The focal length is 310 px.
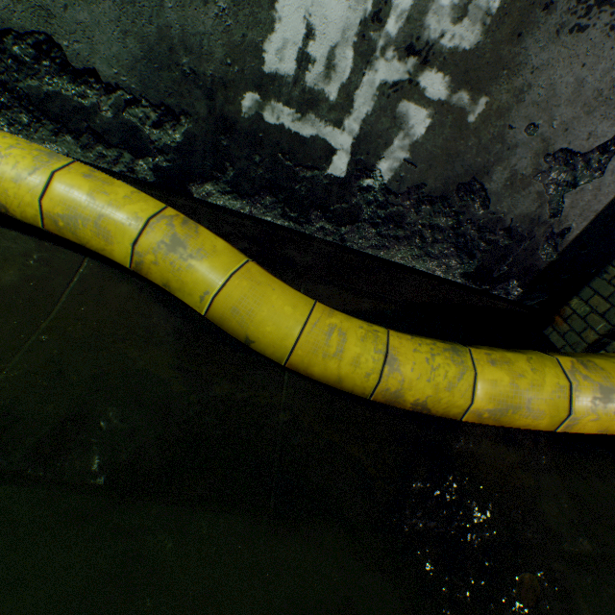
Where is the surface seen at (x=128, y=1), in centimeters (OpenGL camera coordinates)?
(-82, 140, -140)

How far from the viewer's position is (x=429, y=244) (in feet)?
7.04

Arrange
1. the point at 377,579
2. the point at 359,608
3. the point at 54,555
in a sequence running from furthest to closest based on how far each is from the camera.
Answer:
the point at 377,579 → the point at 359,608 → the point at 54,555

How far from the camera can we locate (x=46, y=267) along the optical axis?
1674 mm

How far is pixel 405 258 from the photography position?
2.22 m

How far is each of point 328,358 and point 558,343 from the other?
6.52 feet

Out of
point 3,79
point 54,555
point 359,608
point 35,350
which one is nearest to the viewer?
point 54,555

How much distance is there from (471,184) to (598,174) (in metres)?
0.74

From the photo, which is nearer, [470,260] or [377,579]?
[377,579]

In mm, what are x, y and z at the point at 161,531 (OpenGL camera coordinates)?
(-583, -899, -1232)

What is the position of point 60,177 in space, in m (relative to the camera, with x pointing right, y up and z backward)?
(-1.17, 0.62, -1.46)

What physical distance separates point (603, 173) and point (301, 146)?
1.82 metres

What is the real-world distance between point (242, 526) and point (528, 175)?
2429 mm

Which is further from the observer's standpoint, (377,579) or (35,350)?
(35,350)

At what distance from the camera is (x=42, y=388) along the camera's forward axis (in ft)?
4.43

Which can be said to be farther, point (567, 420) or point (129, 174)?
point (129, 174)

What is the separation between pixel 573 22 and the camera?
56.1 inches

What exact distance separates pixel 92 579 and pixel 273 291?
1288 millimetres

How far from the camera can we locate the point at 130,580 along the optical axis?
43.4 inches

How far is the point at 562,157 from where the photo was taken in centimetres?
179

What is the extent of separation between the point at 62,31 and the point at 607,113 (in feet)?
9.18

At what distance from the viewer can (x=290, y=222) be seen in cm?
206

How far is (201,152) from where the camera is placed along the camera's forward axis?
179 centimetres
